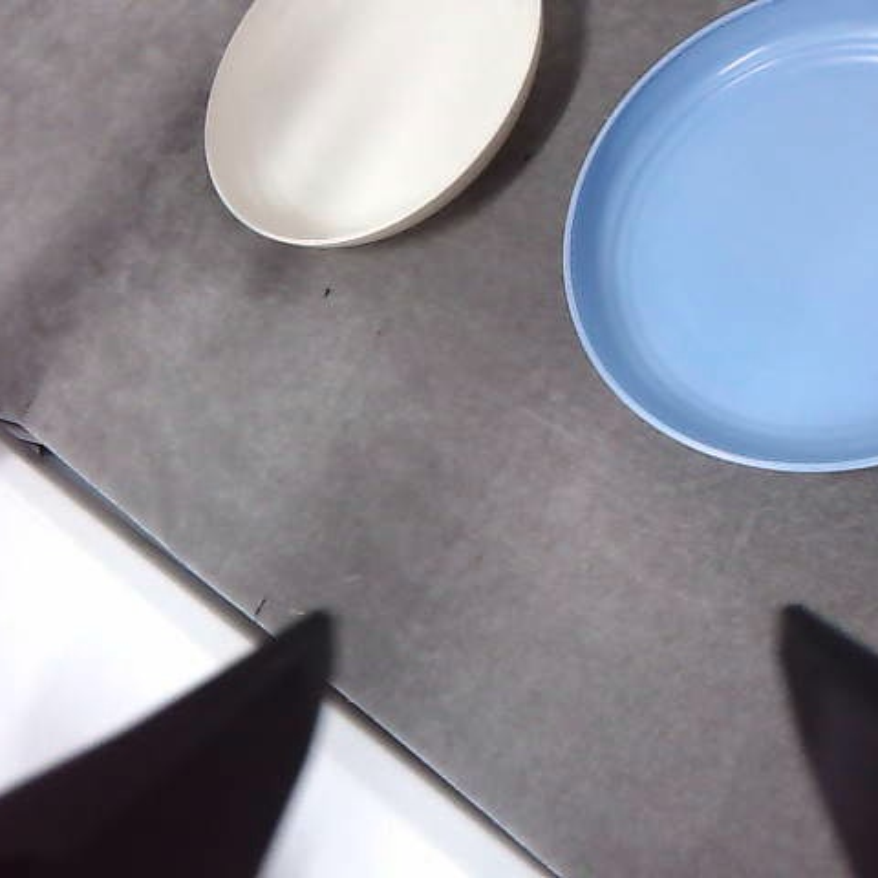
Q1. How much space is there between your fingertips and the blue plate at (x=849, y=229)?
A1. 258 mm

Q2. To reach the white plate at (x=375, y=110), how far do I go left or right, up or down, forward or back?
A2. Left: 94 mm, up: 74 mm, forward: 360 mm

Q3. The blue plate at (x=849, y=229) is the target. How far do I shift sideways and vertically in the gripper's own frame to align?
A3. Right: 115 mm, up: 30 mm

